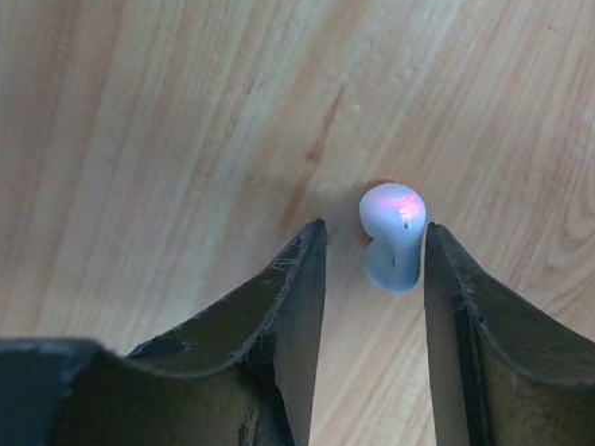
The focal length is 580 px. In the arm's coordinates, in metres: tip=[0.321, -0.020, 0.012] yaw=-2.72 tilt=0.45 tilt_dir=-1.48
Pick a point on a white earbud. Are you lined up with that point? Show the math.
White earbud: at (392, 206)
Spot straight below the gripper: (375, 232)
Offset right in the image ≈ 0.004 m
Offset up in the image ≈ 0.008 m
Image right, in the arm's axes = (cos(yaw), sin(yaw)) = (cos(-2.72), sin(-2.72)) = (-0.912, -0.409)
Image up, in the arm's axes = (-sin(yaw), cos(yaw)) = (0.409, -0.912)
Move = offset right × image right + offset up × image up = 0.004 × (-0.912, -0.409) + 0.008 × (0.409, -0.912) = (0.000, -0.009) m
New position = tip + move = (0.321, -0.020) + (0.000, -0.009) = (0.321, -0.029) m
Distance to move = √(0.000² + (-0.009)²) = 0.009 m
Lined up (within 0.02 m)? 0.009 < 0.02, so yes
